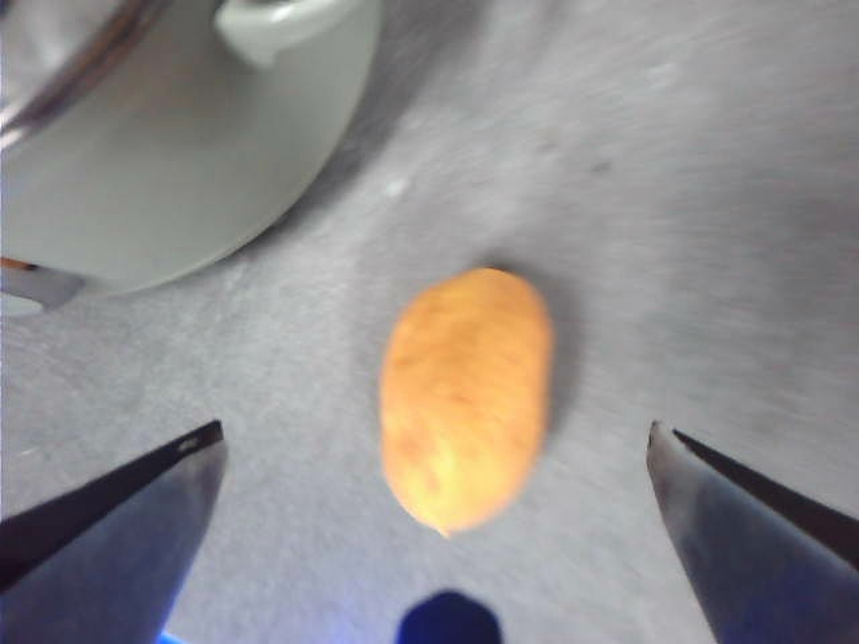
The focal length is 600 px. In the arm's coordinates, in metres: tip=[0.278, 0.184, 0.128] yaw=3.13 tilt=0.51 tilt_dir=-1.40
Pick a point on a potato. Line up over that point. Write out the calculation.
Potato: at (466, 397)
Spot straight below the gripper: (458, 425)
Offset right in the picture ~ 0.003 m
Offset up in the picture ~ 0.009 m
Picture right, in the arm's axes = (cos(yaw), sin(yaw)) = (cos(3.13), sin(3.13)) = (-1.000, 0.012)
Picture up, in the arm's axes = (-sin(yaw), cos(yaw)) = (-0.012, -1.000)
Move = offset right * picture right + offset up * picture up = 0.003 * (-1.000, 0.012) + 0.009 * (-0.012, -1.000) = (-0.003, -0.009) m
Goal = tip + move = (0.278, 0.184) + (-0.003, -0.009) = (0.275, 0.175) m
Distance to move = sqrt((-0.003)**2 + (-0.009)**2) = 0.009 m
Already lined up (within 0.02 m)? 0.009 < 0.02, so yes
